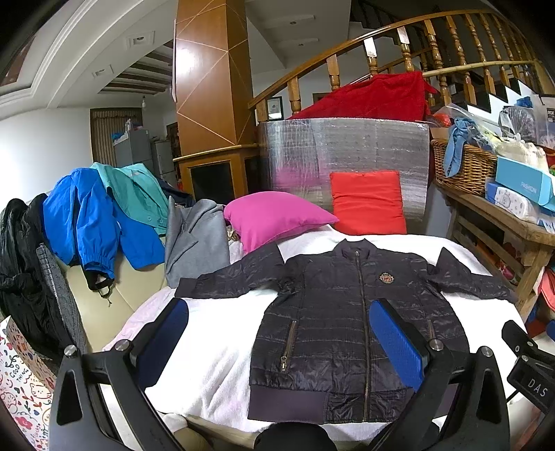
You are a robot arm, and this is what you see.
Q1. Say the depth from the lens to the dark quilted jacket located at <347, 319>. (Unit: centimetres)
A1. 47.5

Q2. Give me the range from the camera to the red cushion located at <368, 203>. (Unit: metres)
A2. 1.061

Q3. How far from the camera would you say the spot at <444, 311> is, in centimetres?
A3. 41.4

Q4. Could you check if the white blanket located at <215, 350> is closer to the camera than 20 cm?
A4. No

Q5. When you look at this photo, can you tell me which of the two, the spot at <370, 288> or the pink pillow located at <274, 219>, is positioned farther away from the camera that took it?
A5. pink pillow located at <274, 219>

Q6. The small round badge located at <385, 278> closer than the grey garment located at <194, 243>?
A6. Yes

